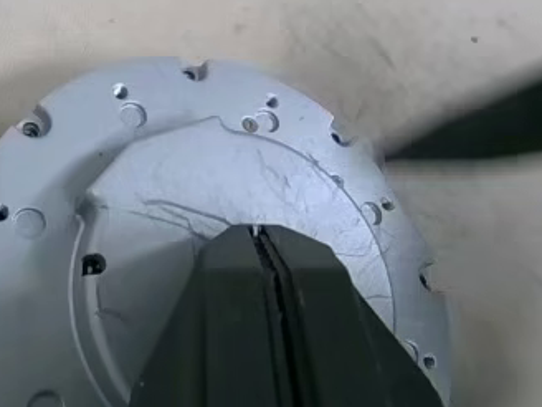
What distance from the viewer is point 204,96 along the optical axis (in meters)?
0.124

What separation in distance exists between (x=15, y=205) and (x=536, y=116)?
0.103 m

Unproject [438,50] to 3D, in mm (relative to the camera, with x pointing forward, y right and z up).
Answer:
(213, 53, 49)

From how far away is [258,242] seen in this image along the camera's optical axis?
9.8cm

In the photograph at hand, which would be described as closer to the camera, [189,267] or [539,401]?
[189,267]

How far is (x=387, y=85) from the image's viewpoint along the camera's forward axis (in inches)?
7.74

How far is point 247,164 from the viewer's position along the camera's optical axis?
121 millimetres

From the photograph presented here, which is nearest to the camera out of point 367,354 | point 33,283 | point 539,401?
point 367,354

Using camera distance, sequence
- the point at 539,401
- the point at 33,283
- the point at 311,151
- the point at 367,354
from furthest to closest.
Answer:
the point at 539,401, the point at 311,151, the point at 33,283, the point at 367,354

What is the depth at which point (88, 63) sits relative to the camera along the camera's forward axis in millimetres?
147

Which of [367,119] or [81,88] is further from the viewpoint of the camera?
[367,119]

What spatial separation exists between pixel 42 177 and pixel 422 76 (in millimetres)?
136

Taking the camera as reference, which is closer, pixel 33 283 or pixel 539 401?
pixel 33 283

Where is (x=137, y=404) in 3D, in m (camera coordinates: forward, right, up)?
(0.066, -0.014, -0.021)

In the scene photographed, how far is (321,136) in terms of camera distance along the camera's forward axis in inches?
5.25

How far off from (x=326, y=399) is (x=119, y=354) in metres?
0.046

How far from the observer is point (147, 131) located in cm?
11.6

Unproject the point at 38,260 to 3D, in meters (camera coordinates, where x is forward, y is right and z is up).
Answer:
(0.099, -0.037, -0.009)

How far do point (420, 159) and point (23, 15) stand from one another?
0.304 feet

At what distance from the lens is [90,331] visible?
98 mm

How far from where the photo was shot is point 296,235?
0.325 ft

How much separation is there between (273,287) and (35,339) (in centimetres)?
4.0

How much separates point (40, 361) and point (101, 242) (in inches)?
0.81
